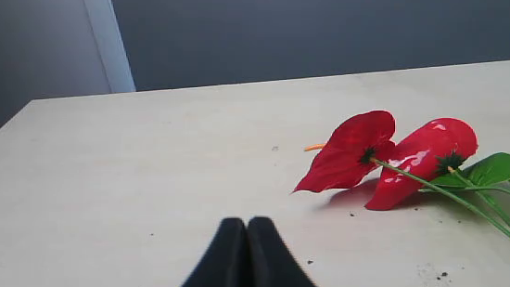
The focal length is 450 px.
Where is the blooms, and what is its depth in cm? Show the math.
Pixel: (381, 156)
Endpoints: (305, 190), (394, 117)
Span in the image = √((394 − 305)² + (190 − 117)²) = 115 px
Physical span ≈ 10.4 cm
Depth = focal length × physical span ÷ span in the image = 450 × 10.4 ÷ 115 = 40.7 cm
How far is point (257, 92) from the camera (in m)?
0.689
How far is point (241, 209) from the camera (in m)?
0.446
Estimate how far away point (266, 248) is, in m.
0.100
